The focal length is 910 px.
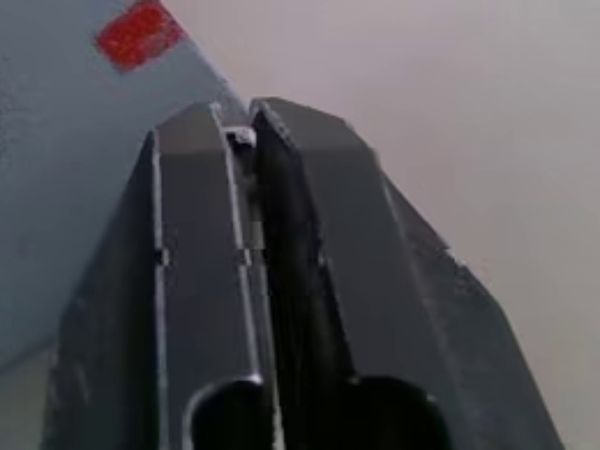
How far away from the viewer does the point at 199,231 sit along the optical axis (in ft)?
0.232

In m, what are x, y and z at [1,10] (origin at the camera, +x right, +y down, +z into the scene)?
(-0.044, -0.032, 0.127)

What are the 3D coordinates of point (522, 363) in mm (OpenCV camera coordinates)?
(15, 10, 69)

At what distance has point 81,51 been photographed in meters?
0.123

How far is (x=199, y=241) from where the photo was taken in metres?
0.070

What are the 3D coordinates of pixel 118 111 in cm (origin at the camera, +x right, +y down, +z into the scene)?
(-2.4, -1.5, 11.8)

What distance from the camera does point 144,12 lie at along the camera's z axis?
0.420 feet

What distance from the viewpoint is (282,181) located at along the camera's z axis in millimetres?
80

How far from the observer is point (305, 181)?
76 mm

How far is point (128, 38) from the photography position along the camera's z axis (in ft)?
0.409

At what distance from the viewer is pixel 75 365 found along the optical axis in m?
0.063

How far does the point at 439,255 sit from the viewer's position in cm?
7.4
